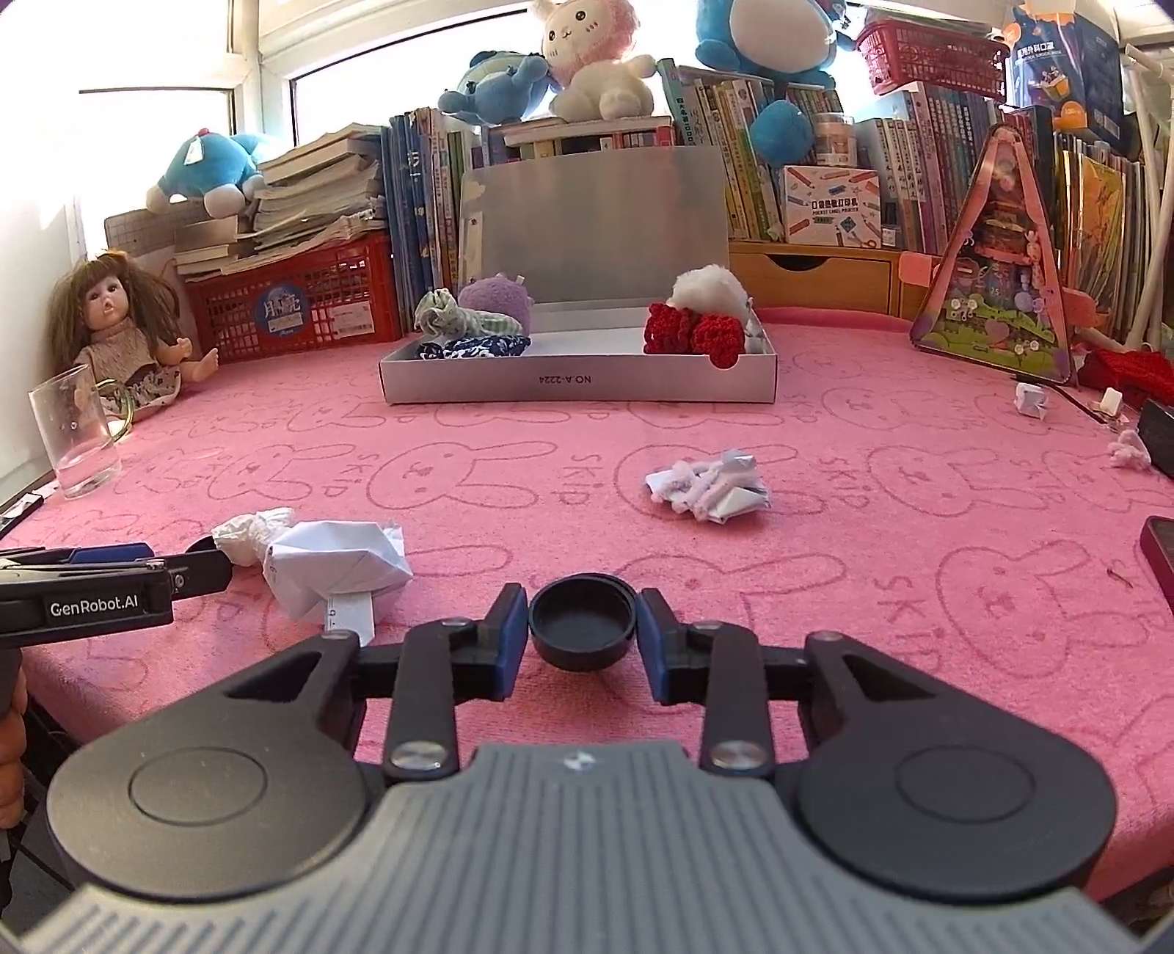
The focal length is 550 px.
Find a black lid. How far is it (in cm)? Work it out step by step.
Location: (582, 621)
Endpoints: (582, 574), (585, 672)
Span in pixels = √((585 - 582)² + (672 - 574)²) = 98 px
Actual span ≈ 2.9 cm
Depth = focal length × actual span / span in pixels = 550 × 2.9 / 98 = 16.3 cm
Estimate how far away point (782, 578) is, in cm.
20.0
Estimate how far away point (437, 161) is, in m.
0.579
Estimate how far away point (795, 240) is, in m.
0.559
